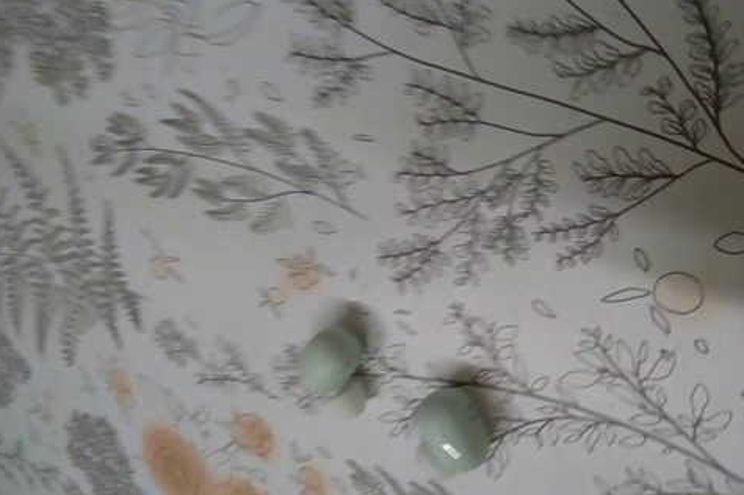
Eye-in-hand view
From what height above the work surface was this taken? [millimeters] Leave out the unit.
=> 125
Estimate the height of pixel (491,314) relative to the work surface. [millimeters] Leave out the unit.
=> 0
